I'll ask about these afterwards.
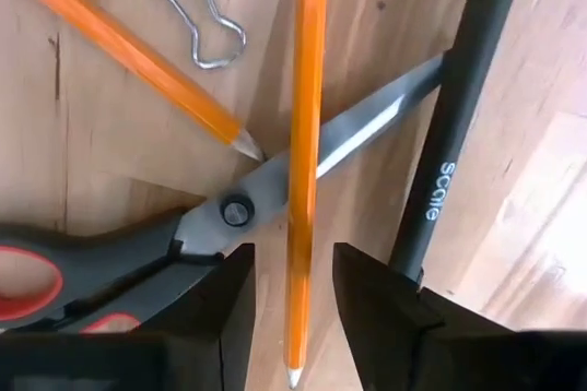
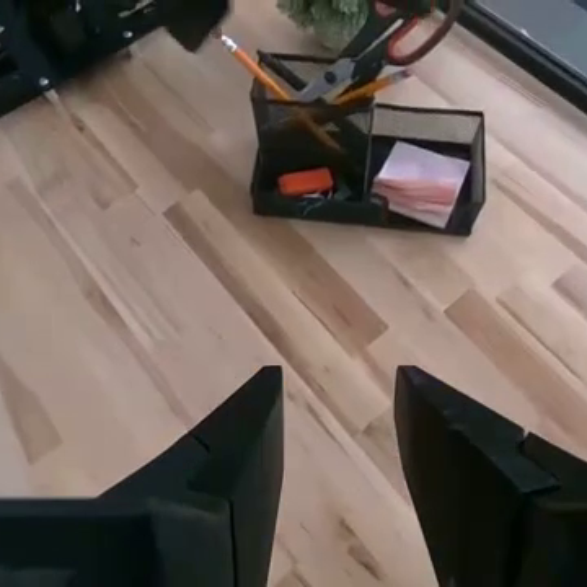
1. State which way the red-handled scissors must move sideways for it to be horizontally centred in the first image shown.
right
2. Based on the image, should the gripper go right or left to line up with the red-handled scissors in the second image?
right
